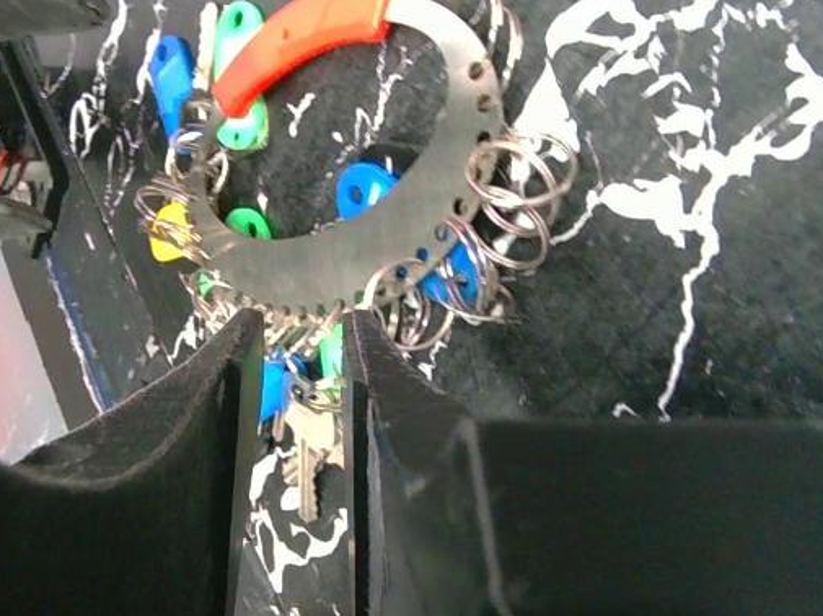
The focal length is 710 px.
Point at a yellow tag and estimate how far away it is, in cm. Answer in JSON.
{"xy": [173, 215], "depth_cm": 26.6}
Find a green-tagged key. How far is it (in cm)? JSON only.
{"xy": [240, 20], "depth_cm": 24.0}
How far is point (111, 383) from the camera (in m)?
0.350
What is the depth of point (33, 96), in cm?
40.0
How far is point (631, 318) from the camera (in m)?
0.144
